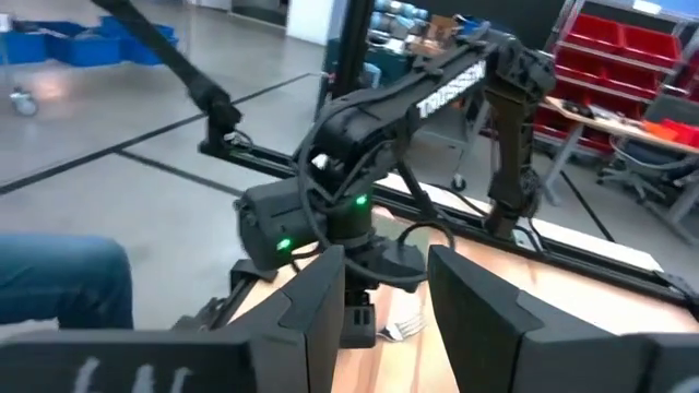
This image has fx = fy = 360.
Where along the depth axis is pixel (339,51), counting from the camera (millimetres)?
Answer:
578
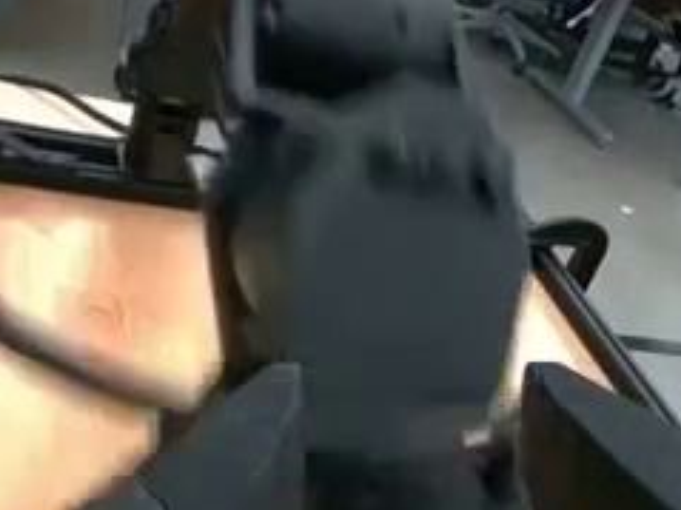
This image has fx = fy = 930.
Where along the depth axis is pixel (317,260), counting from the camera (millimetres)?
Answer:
201
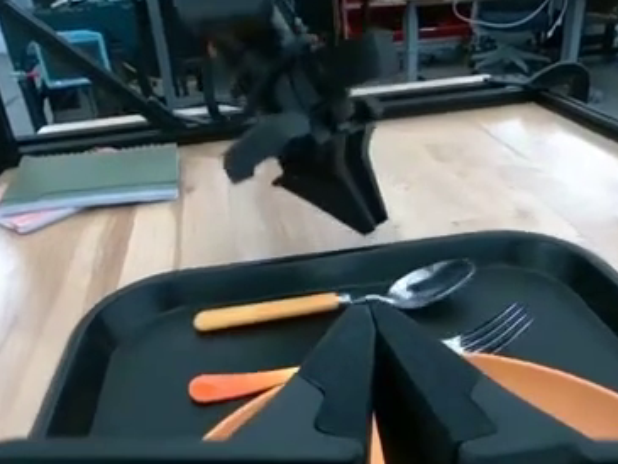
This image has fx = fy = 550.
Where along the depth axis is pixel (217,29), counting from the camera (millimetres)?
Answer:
351
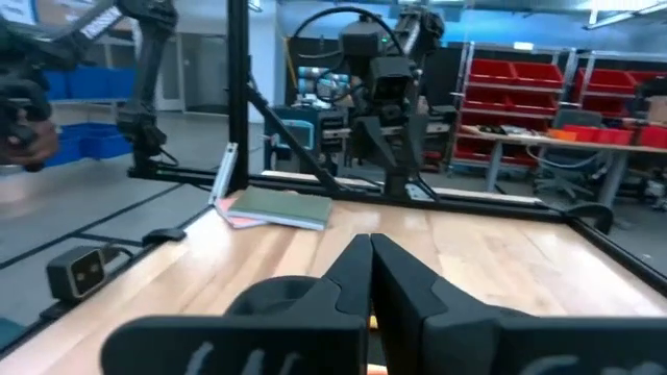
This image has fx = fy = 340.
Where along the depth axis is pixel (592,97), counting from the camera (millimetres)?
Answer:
3902
